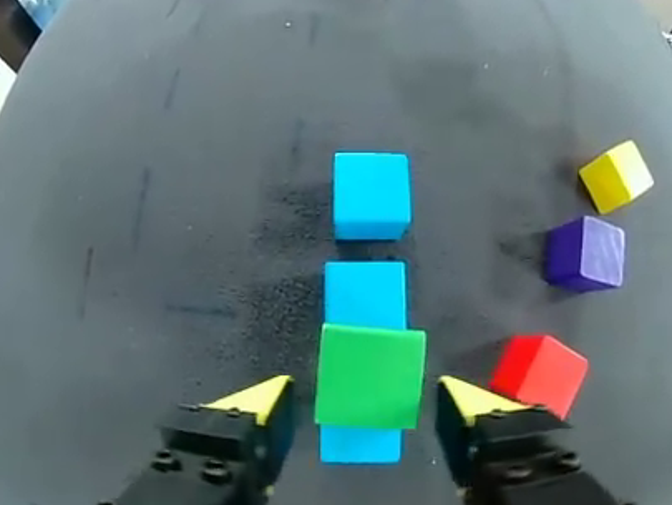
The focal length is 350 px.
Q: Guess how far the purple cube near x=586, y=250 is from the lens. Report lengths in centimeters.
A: 13.9 centimeters
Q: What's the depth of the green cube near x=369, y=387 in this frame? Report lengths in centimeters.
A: 9.4 centimeters
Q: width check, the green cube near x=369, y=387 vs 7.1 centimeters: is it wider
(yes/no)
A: no
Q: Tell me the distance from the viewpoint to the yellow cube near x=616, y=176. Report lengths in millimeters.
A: 154 millimeters
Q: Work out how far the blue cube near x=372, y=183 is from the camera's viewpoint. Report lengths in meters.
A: 0.138 meters
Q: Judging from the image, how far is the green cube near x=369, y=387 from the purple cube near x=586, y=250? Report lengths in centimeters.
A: 11.8 centimeters
